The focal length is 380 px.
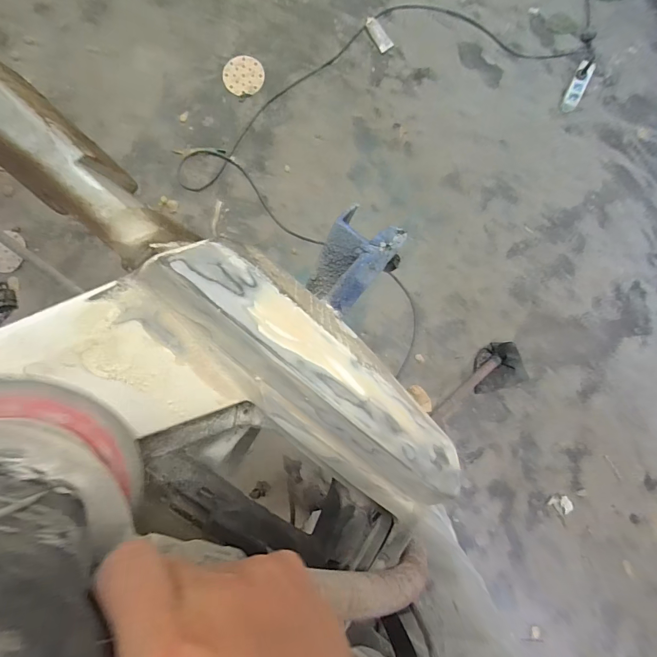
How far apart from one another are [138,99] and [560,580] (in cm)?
222.5

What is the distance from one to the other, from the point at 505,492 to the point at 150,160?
167.9cm

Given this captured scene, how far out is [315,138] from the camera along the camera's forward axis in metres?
1.322

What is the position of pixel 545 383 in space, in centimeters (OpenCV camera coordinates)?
(75.6, 19.3, 131.1)

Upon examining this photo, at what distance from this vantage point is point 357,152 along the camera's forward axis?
1342mm

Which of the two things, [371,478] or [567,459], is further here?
[567,459]

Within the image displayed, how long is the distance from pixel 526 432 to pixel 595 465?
0.259m

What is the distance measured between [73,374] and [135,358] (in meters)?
0.035

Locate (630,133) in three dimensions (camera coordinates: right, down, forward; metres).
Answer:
(1.133, -0.730, 1.408)

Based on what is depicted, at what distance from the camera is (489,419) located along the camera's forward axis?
4.228 ft

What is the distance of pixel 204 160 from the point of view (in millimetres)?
1313

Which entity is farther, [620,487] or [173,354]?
[620,487]

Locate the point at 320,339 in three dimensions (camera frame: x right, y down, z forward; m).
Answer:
(-0.006, 0.008, 0.263)

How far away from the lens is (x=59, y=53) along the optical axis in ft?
4.476

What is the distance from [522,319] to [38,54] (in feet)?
6.513

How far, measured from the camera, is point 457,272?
52.94 inches

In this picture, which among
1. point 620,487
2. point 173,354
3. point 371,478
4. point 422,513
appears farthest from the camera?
point 620,487

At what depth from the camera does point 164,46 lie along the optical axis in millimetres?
1341

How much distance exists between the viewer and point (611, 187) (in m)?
1.351

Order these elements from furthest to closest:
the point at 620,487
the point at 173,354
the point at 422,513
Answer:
the point at 620,487, the point at 422,513, the point at 173,354

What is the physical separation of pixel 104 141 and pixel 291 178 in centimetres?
72.8

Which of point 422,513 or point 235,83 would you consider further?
point 235,83

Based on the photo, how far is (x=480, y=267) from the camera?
1343 mm
